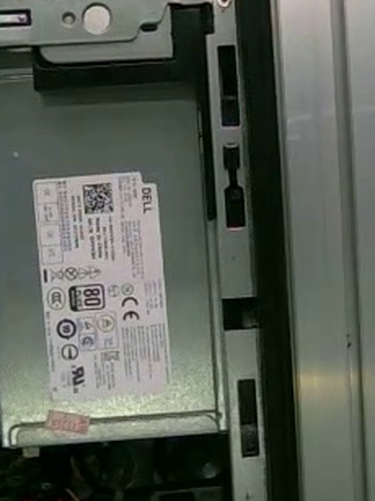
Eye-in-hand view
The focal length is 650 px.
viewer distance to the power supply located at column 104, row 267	8.9 inches.
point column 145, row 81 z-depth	8.1 inches.
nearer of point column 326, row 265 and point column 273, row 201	Point column 273, row 201.
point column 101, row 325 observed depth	9.0 inches.
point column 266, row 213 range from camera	8.5 inches.
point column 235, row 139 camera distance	8.3 inches.
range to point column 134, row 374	9.1 inches.
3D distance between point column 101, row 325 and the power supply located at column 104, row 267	0.8 inches.
